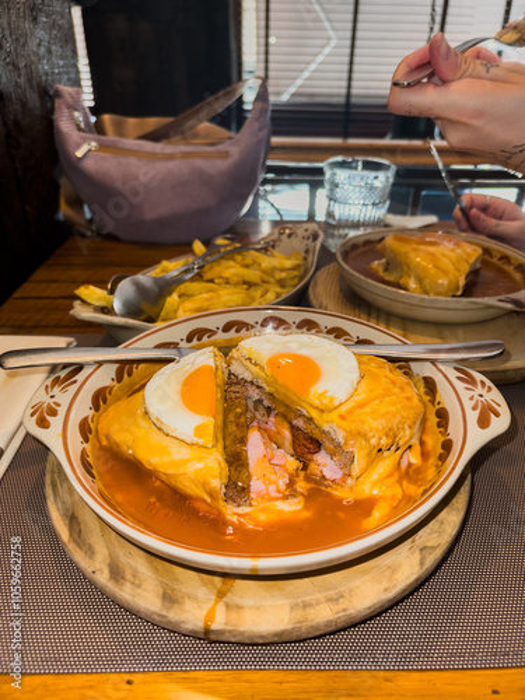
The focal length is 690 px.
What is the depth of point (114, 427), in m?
0.38
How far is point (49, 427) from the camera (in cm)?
36.2
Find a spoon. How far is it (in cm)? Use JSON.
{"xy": [158, 289], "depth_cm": 53.5}
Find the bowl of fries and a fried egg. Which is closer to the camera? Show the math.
Bowl of fries: pixel (220, 283), depth: about 55.3 cm
Fried egg: pixel (304, 367), depth: about 39.9 cm
Compare the depths: 39.9 < 55.3
Answer: fried egg
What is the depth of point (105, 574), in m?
0.33
